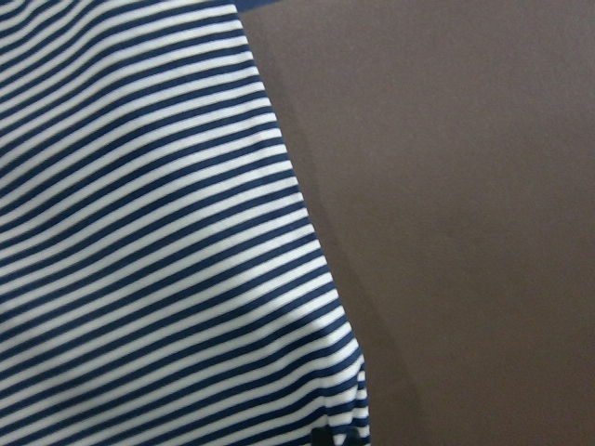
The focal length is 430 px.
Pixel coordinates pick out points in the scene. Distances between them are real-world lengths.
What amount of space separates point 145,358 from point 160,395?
0.01m

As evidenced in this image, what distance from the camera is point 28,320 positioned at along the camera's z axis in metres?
0.15

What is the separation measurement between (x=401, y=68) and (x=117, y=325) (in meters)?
0.14

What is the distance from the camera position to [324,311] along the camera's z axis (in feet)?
0.49

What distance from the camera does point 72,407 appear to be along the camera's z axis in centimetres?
14.8

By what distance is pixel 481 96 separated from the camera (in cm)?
16.5

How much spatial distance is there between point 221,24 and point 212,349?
11.8cm

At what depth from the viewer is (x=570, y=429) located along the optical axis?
157 millimetres

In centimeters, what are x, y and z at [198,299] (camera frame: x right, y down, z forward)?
(-3.5, 2.7, 14.8)

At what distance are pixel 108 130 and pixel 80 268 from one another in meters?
0.05

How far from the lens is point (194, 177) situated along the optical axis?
0.15 metres

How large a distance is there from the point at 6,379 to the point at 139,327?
0.05 meters

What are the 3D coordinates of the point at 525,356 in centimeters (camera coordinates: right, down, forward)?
(8.4, 5.0, 15.9)

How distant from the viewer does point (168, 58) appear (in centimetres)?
15.4

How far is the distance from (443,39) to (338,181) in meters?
0.07

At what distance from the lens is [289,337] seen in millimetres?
148

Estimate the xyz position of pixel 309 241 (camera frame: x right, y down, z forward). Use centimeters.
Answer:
(0.4, 0.7, 15.7)

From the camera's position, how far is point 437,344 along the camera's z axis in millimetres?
159
